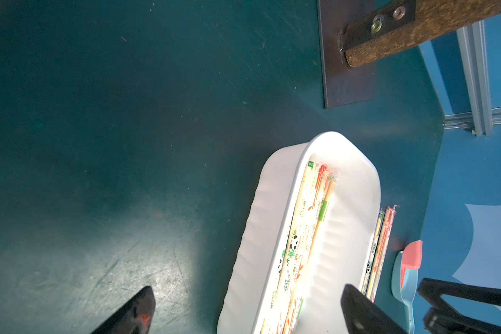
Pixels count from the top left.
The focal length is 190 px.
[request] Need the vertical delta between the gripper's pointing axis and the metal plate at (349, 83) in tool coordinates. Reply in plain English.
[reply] The tool-frame vertical offset from the gripper line to the metal plate at (349, 83) comes out to 7.7 centimeters up.
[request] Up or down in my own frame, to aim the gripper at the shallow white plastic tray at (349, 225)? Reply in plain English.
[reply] In the gripper's own frame, the vertical direction toward the shallow white plastic tray at (349, 225) is down.
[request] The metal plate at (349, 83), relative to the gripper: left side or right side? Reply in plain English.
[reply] Compared with the jaws, the metal plate at (349, 83) is off to the right.
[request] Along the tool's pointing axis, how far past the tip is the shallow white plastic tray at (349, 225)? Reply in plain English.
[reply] The approach depth from the fingertips to the shallow white plastic tray at (349, 225) is about 12.5 centimeters.
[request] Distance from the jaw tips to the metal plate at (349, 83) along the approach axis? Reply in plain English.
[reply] The remaining forward travel before the fingers are even with the metal plate at (349, 83) is 23.8 centimeters.
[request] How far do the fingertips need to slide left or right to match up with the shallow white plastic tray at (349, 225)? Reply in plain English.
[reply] The horizontal offset in the image from the tool tip to the shallow white plastic tray at (349, 225) is 12.9 centimeters right.
